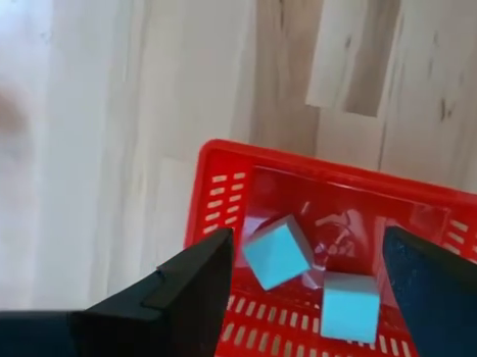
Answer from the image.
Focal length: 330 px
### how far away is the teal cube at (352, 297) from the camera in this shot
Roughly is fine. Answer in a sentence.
From the lens, the teal cube at (352, 297) is about 0.19 m away.

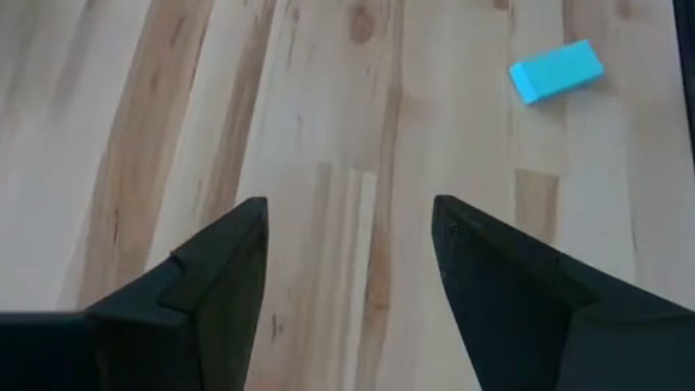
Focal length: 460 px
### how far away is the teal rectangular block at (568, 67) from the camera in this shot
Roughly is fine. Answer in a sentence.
From the lens, the teal rectangular block at (568, 67) is about 0.33 m away.

